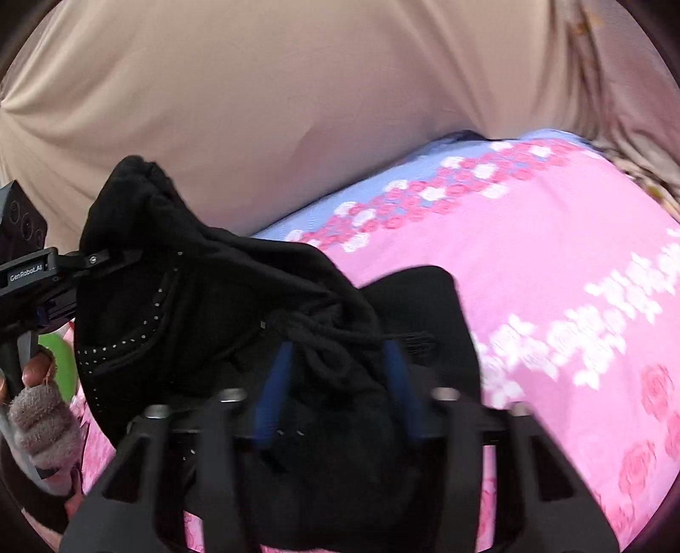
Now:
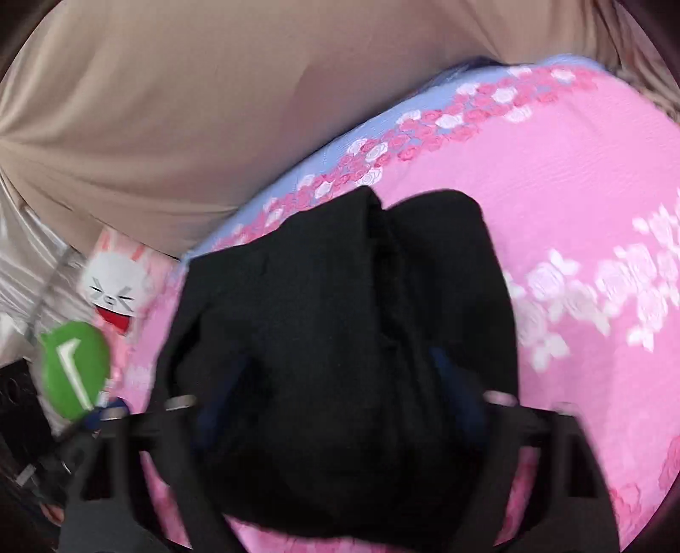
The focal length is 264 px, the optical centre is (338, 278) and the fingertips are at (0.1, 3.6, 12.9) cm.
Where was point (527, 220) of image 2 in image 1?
[494, 289]
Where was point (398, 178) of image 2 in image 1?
[383, 245]
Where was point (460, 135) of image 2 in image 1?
[441, 209]
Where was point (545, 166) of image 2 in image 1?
[513, 240]
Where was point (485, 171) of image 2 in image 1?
[461, 244]
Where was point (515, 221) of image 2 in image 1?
[483, 290]
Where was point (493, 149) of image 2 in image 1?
[468, 224]
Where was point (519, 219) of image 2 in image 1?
[487, 288]
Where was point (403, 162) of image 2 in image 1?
[387, 230]
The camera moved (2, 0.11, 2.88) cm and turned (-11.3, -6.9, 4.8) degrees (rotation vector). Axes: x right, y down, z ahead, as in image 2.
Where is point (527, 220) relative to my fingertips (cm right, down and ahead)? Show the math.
Same point in image 1: (494, 289)
Lens distortion: too large to triangulate
Estimated depth ~ 14.2 cm
Right of the camera ~ 12.9 cm
Down from the camera ~ -4.0 cm
From the fingertips = (right, down, depth) - fingertips = (12.9, -4.0, 14.2) - (0.1, 3.6, 12.9) = (12.8, -7.6, 1.3) cm
Would the fingertips close on that exact spot? no
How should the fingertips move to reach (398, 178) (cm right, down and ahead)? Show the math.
Same point in image 1: (383, 245)
Lens distortion: too large to triangulate
Estimated depth ~ 26.6 cm
Right of the camera ~ 6.6 cm
Down from the camera ~ -10.9 cm
From the fingertips = (right, down, depth) - fingertips = (6.6, -10.9, 26.6) - (0.1, 3.6, 12.9) = (6.5, -14.5, 13.7) cm
Would the fingertips close on that exact spot? no
